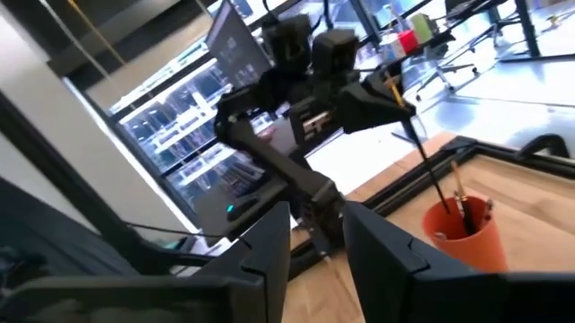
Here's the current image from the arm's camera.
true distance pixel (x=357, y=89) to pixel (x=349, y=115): 0.03 metres
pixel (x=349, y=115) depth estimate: 0.35 metres
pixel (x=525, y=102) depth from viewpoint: 2.22 metres
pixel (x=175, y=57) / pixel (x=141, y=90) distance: 0.54 metres
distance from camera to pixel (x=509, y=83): 2.58 metres
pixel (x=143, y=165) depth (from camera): 3.49 metres
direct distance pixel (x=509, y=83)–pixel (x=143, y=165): 3.93 metres
